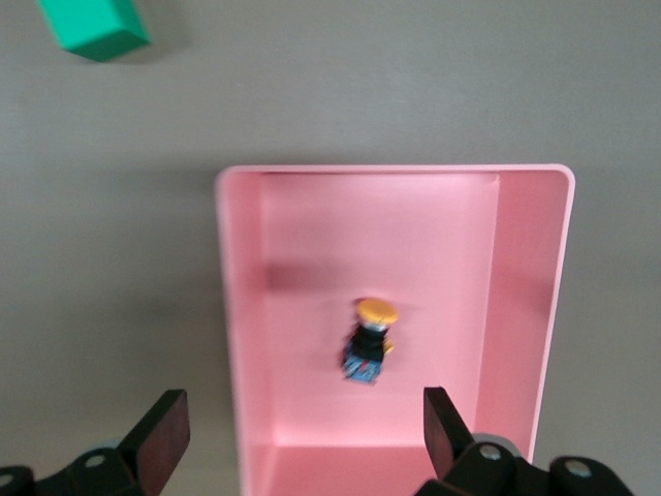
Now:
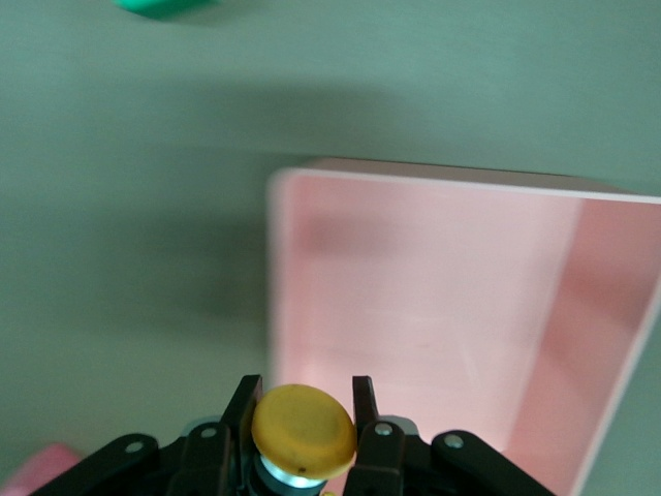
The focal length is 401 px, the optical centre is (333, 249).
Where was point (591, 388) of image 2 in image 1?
[522, 348]
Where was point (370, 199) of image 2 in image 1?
[308, 206]
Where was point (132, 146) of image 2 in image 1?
[86, 178]
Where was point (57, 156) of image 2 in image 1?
[13, 195]
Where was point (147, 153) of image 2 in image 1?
[100, 184]
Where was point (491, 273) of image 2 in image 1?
[427, 262]
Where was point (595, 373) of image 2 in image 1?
[523, 334]
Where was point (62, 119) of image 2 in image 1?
[18, 159]
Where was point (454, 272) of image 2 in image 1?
[394, 265]
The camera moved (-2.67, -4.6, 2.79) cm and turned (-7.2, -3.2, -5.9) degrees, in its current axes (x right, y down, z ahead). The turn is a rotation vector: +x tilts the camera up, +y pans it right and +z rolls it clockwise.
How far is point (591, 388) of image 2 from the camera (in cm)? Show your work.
Match in image 1: (522, 348)
Lens distortion: small
Without the rotation = (522, 348) rotated by (7.2, 3.2, 5.9) degrees = (536, 318)
Parallax in y = 318 - 388 = -70 px
Pixels from centre = 318 - 249 = 69 px
Depth = (focal length * move down - pixels from centre * move ahead) / parallax = (401 * (-4.6) - 69 * 2.79) / (-70) = (-1844.6 - 192.51) / (-70) = -2037.11 / (-70) = 29.1 cm
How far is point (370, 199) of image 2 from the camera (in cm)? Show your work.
Match in image 1: (308, 206)
Lens distortion: small
Without the rotation = (308, 206) rotated by (7.2, 3.2, 5.9) degrees = (337, 153)
Parallax in y = 153 - 199 = -46 px
Pixels from centre = 153 - 249 = -96 px
Depth = (focal length * move down - pixels from centre * move ahead) / parallax = (401 * (-4.6) - (-96) * 2.79) / (-46) = (-1844.6 - (-267.84)) / (-46) = -1576.76 / (-46) = 34.3 cm
